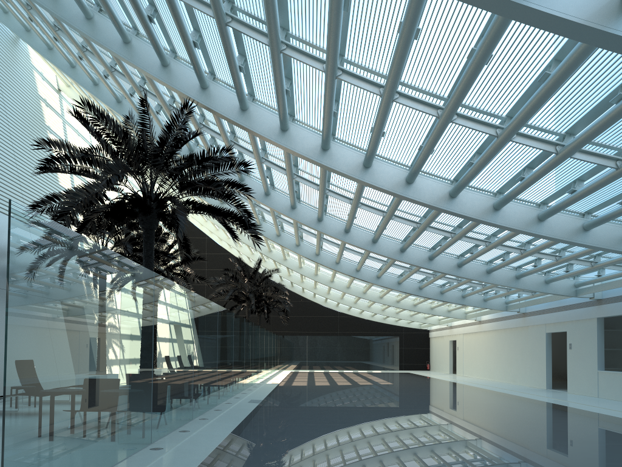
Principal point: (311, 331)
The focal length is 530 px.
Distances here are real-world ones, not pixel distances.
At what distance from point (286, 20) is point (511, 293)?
1492 centimetres

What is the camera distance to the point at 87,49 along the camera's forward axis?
1444 centimetres

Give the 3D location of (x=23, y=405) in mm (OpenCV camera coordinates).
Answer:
(-2437, 625, 4496)

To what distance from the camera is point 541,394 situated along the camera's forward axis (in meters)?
18.6

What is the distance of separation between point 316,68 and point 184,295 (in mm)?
4640

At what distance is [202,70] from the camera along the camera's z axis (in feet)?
34.6

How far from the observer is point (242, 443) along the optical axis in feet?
27.9

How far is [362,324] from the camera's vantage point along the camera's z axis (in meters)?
42.0

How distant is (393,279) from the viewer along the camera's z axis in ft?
76.3

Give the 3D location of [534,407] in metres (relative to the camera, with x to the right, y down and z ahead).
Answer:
(6.17, 2.07, 14.61)

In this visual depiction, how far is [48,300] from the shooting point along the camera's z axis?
193 inches

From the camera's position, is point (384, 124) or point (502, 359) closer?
point (384, 124)

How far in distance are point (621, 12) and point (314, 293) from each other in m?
30.8

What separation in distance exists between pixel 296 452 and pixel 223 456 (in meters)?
1.09

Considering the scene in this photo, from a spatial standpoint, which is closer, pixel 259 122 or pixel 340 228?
pixel 259 122

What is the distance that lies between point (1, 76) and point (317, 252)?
13019 mm

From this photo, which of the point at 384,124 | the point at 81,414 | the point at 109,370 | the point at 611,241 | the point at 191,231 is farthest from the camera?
the point at 191,231

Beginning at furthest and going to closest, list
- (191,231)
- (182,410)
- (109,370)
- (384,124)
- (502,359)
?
1. (191,231)
2. (502,359)
3. (182,410)
4. (384,124)
5. (109,370)

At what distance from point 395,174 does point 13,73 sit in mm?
16322

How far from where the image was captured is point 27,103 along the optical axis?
20.0 meters

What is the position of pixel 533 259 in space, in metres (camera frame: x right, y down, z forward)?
(6.69, -2.18, 15.91)

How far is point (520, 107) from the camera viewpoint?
7.82 m

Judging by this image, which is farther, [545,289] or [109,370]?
[545,289]
